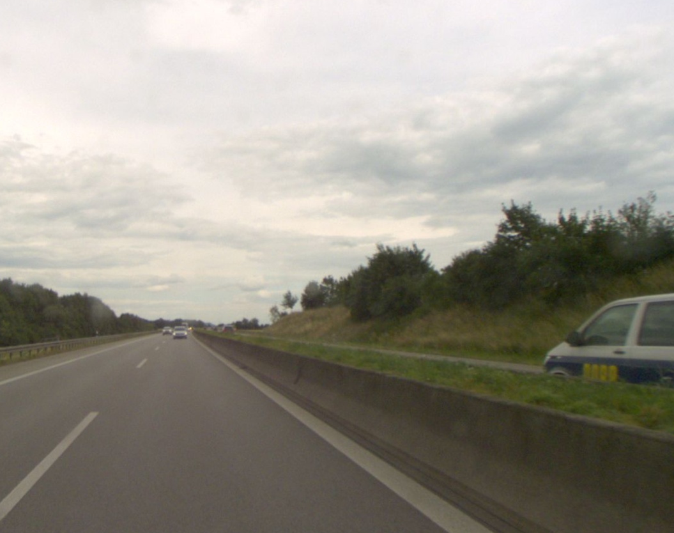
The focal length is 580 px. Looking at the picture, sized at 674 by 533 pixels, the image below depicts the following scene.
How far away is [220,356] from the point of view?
2727cm

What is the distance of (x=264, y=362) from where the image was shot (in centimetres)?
1762

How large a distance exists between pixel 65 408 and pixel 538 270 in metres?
32.6

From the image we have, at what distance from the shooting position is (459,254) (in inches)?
2035

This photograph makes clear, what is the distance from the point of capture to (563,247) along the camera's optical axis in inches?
1518

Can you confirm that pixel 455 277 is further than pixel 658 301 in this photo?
Yes

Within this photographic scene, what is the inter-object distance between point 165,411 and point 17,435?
3.09 m

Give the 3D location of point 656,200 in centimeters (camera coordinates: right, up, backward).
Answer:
(1778, 353, -4217)

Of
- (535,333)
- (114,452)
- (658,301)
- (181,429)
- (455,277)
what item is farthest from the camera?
(455,277)

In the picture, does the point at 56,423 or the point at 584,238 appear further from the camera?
the point at 584,238

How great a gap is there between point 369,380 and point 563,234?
1301 inches

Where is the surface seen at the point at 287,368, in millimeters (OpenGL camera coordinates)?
(-1304, -2461, -14034)

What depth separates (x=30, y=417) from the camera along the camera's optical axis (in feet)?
31.5

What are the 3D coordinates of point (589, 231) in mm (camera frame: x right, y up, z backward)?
(13377, 1653, -39085)

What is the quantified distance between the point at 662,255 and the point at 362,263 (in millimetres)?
44991

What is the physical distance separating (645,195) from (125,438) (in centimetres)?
4090

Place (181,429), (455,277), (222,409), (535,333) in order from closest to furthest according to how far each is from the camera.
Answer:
(181,429), (222,409), (535,333), (455,277)

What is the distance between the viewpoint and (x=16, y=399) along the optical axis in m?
12.1

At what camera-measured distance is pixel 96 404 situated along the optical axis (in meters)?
11.5

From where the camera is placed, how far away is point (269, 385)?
15185 millimetres

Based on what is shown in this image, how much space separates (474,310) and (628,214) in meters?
11.6

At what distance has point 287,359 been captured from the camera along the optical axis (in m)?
14.2

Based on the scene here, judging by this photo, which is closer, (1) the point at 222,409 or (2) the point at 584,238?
(1) the point at 222,409
